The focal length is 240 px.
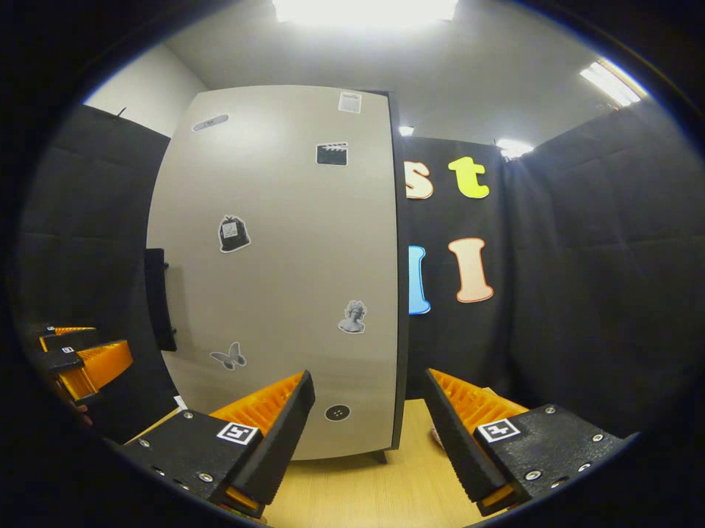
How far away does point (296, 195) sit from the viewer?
0.285 m

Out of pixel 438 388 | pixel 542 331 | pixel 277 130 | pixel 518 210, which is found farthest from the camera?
pixel 518 210

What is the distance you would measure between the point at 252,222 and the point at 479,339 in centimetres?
92.1

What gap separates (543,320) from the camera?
67.5cm

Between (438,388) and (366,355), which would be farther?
(366,355)

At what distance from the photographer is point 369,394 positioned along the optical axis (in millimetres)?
302

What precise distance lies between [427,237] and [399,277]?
0.641 meters

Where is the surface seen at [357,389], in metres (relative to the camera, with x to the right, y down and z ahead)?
(0.004, 0.210, 0.299)

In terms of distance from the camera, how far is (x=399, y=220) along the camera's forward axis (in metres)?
0.319

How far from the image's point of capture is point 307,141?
0.947ft

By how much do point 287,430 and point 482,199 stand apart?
115.2 cm

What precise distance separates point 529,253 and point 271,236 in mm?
997

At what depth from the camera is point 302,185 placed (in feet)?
0.943

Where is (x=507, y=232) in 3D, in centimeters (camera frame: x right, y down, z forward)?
(69.9, -17.1, 88.7)

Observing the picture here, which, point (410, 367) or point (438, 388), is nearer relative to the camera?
point (438, 388)

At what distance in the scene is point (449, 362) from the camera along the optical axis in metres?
0.783

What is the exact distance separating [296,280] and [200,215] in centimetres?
16.0

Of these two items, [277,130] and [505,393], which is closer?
[277,130]

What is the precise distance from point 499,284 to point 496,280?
23 mm

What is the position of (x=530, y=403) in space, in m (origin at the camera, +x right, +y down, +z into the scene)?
(0.750, 0.681, 0.599)

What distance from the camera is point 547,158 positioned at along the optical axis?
2.216 feet

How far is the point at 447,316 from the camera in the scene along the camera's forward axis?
0.821 m

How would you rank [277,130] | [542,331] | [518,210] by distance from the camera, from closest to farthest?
1. [277,130]
2. [542,331]
3. [518,210]
